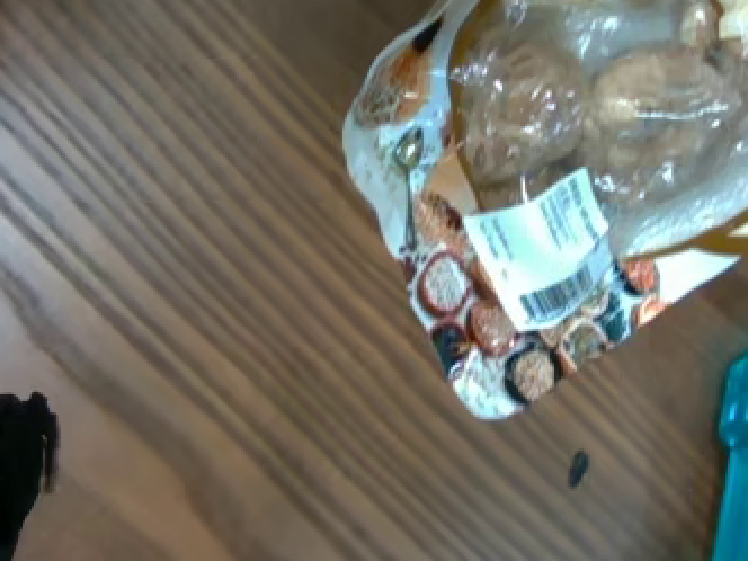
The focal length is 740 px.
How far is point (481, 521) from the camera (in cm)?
25.2
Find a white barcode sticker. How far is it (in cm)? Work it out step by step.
Pixel: (539, 242)
Edges: (491, 278), (605, 231)
Size in pixels = √((605 − 491)² + (278 − 231)²) = 123 px
Actual size ≈ 3.7 cm
Depth = focal length × actual size ÷ size in pixels = 740 × 3.7 ÷ 123 = 22.3 cm
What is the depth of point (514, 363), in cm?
23.7
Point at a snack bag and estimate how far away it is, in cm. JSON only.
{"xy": [649, 86], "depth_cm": 20.1}
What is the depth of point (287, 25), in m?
0.22
